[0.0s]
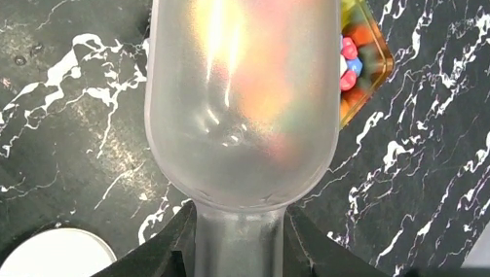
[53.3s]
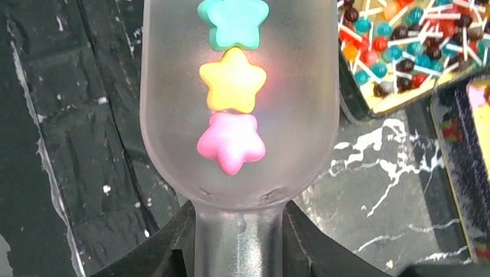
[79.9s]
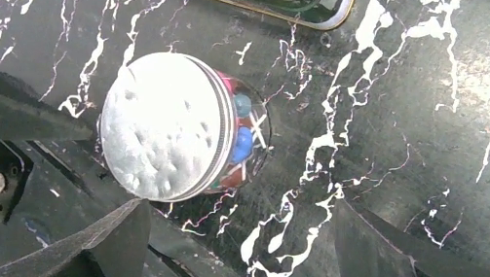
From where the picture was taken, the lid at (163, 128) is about nine inches away.
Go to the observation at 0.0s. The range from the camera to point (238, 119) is five inches.
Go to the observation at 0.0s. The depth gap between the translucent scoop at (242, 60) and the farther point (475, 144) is nineteen inches.
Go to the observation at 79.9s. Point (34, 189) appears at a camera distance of fifteen inches.
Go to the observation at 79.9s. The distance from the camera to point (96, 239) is four inches.
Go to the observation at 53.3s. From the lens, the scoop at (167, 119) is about five inches away.
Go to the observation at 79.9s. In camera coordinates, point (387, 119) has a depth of ten inches.
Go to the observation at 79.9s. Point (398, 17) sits nine inches from the camera.
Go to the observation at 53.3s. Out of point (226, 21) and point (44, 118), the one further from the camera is point (44, 118).
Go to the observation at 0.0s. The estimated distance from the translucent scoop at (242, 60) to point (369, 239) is sixteen inches.
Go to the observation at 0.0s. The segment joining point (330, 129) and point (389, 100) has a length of fifteen inches.
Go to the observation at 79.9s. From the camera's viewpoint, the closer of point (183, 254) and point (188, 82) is point (188, 82).
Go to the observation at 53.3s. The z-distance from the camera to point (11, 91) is fourteen inches.
